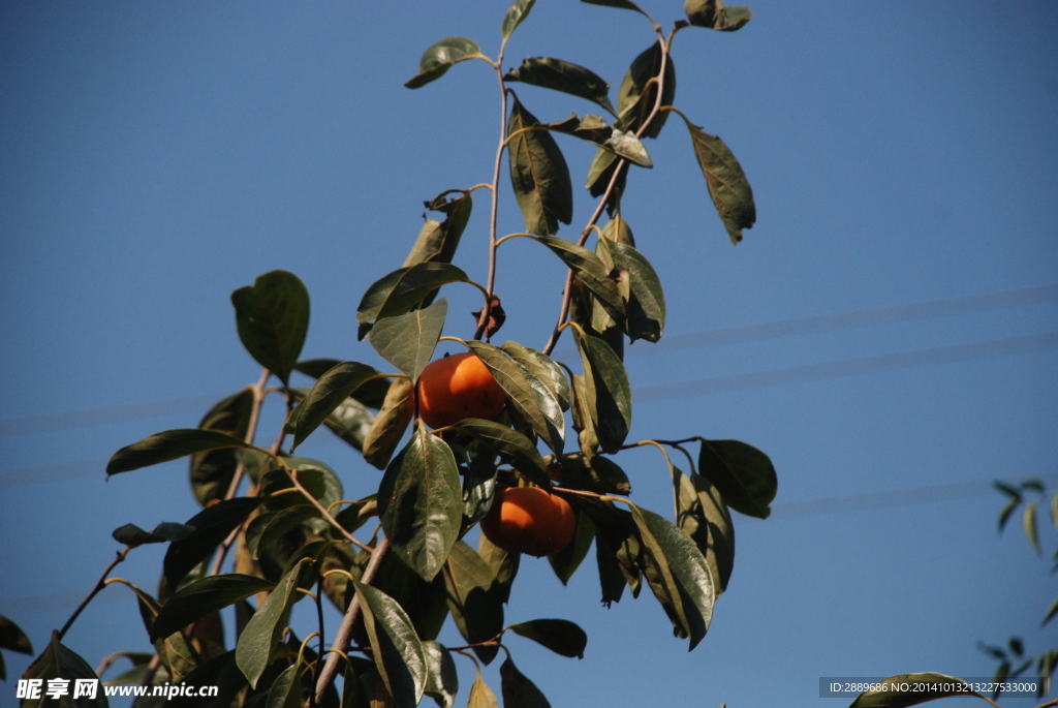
- How long is the glossy leaf at (423,502), as best you can tell? [cm] Number only.
= 10.8
- How wide does the hand have to open to take the thin twig at (350,619)? [cm] Number only.
= 0.9
- Across, is the ripe persimmon at (529,521) bigger than 3.7 cm?
= Yes.
- Could you tell me the width of the glossy leaf at (423,502)? [cm] Number only.
= 5.9
- please estimate depth for the glossy leaf at (423,502)
[cm] Number only.
= 93.3
- How far is the thin twig at (350,619) to the glossy leaf at (423,502)? [cm] Number only.
= 12.5
